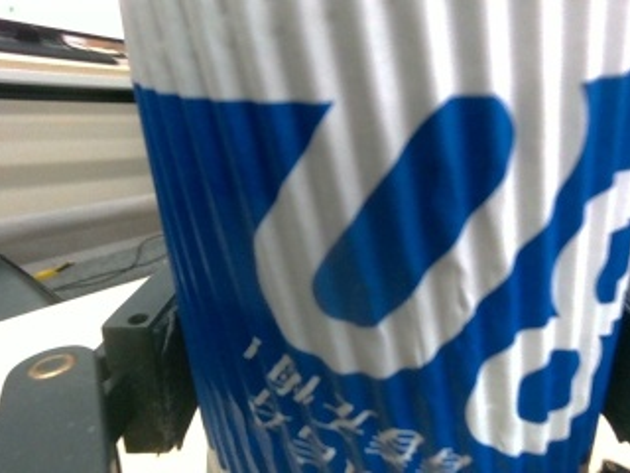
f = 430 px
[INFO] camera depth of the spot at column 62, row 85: 1.07 m
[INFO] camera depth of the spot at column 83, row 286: 1.60 m
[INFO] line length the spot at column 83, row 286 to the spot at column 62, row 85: 0.79 m
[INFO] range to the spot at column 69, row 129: 1.52 m
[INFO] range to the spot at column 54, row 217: 1.59 m
